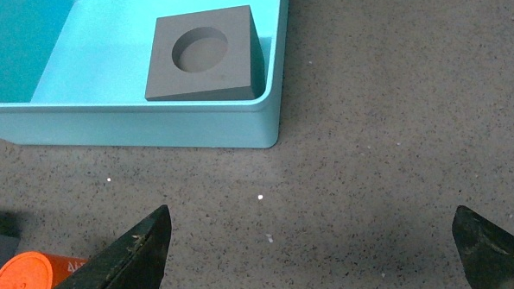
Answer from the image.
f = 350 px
Only counting the approach direction, the orange cylinder is forward of the fingertip plane by 7.9 cm.
Lining my fingers up with the orange cylinder takes a sideways move of 17.6 cm to the left.
